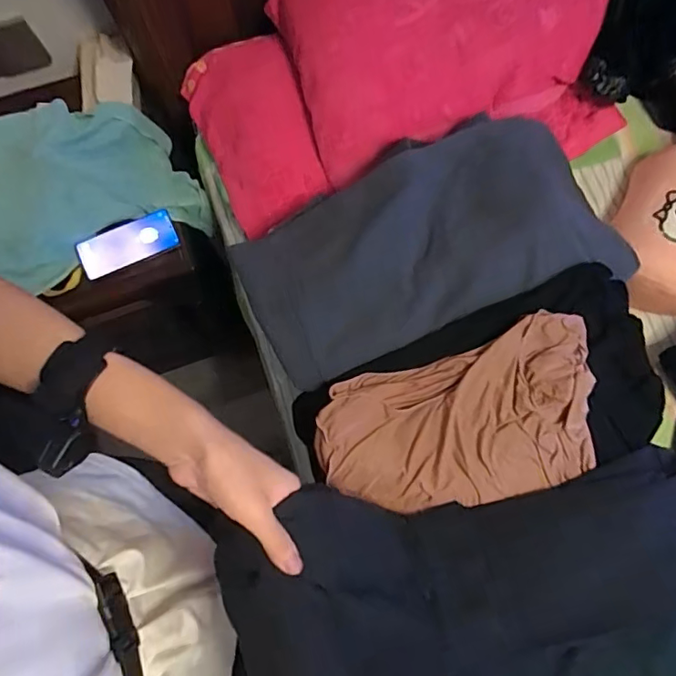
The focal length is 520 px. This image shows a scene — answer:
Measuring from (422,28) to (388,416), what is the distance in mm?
569

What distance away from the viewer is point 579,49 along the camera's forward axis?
2.775ft

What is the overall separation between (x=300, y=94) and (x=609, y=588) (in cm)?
78.4

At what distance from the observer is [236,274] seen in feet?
2.273

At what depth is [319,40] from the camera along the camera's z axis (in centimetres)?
77.9

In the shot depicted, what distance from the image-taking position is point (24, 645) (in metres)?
0.277

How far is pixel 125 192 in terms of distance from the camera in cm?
83.4

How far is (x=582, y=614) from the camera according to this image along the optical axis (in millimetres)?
559

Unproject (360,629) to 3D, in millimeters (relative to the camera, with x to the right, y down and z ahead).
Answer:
(24, 308, 545)

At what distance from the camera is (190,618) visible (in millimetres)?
434

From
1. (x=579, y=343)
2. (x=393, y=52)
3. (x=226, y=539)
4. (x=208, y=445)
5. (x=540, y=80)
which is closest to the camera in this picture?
(x=208, y=445)

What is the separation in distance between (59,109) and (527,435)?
34.46 inches

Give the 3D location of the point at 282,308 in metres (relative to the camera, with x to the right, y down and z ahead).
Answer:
(-0.073, -0.039, 0.688)

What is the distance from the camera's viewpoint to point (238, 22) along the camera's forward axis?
926mm

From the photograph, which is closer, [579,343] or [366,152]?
[579,343]

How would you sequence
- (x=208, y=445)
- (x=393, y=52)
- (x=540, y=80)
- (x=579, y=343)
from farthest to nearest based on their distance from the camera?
1. (x=540, y=80)
2. (x=393, y=52)
3. (x=579, y=343)
4. (x=208, y=445)

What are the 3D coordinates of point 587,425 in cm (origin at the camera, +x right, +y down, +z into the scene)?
(30.0, 10.5, 61.6)

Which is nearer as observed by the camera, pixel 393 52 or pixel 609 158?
pixel 393 52

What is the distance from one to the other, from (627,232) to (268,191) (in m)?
0.565

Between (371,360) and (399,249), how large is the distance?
0.498ft

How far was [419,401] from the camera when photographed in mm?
648

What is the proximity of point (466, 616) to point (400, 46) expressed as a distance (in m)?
0.761

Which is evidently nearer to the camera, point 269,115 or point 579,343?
point 579,343
